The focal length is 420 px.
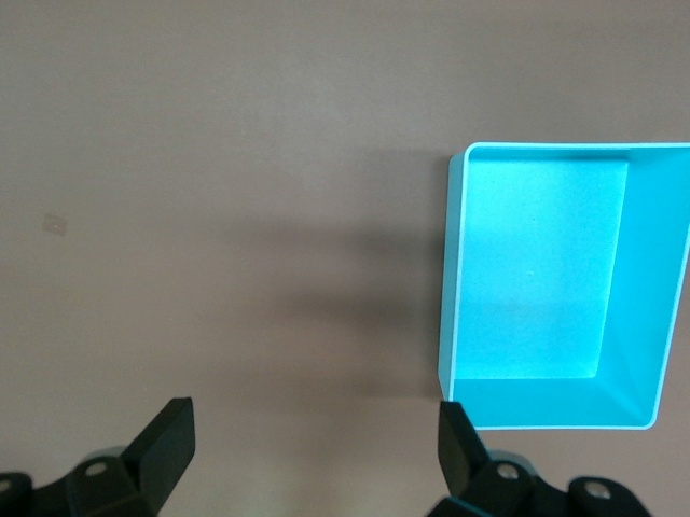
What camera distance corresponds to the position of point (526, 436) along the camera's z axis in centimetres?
59.4

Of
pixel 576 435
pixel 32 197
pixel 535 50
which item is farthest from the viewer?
pixel 576 435

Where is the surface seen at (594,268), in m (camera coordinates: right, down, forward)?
(0.321, 0.011, 0.538)

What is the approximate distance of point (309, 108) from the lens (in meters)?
0.494

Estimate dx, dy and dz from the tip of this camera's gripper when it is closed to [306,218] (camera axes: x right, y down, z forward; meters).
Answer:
(-0.040, -0.112, 0.359)

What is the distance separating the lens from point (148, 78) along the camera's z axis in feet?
1.594

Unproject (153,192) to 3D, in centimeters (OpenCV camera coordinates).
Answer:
(-24.1, -8.4, 51.5)

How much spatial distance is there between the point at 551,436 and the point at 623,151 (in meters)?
0.398

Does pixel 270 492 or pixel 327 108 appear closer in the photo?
pixel 327 108

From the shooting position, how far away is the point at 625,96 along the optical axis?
493 mm

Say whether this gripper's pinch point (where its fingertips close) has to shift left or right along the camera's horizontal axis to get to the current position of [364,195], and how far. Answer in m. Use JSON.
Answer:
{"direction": "right", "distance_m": 0.032}

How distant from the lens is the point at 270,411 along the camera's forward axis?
22.93 inches

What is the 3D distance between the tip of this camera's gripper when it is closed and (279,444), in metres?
0.484

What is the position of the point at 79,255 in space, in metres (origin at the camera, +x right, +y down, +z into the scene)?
(-0.345, -0.006, 0.532)

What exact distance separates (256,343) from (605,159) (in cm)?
50.0

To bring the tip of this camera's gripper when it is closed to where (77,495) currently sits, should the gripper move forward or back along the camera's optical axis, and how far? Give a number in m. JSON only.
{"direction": "back", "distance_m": 0.067}

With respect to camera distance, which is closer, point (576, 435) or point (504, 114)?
point (504, 114)

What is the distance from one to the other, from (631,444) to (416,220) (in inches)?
18.05

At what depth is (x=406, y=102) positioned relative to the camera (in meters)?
0.493

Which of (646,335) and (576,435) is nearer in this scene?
(646,335)

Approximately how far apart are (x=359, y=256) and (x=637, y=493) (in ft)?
1.810

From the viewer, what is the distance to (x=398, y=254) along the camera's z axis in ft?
1.752

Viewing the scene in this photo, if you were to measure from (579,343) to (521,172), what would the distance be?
247mm

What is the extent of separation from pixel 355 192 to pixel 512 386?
0.331 metres

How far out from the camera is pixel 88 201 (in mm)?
517

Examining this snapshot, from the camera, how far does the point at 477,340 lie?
0.559m

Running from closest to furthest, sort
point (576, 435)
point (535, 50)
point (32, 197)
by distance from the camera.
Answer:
point (535, 50) < point (32, 197) < point (576, 435)
